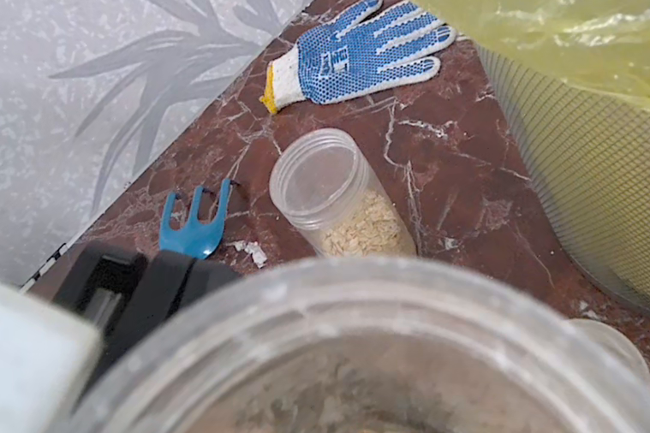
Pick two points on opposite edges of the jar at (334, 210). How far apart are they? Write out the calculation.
Actual span ≈ 6.0 cm
Opposite edges: (300, 232), (379, 182)
Apparent span = sqrt((379 - 300)^2 + (232 - 182)^2) = 93 px
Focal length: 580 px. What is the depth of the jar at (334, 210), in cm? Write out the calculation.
Distance from the camera = focal length * actual span / apparent span = 580 * 6.0 / 93 = 37.4 cm
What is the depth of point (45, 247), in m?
0.720
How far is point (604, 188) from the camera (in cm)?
27.0
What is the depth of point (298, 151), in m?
0.394
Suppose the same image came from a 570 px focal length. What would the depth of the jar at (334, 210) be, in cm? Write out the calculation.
Distance from the camera = focal length * actual span / apparent span = 570 * 6.0 / 93 = 36.8 cm
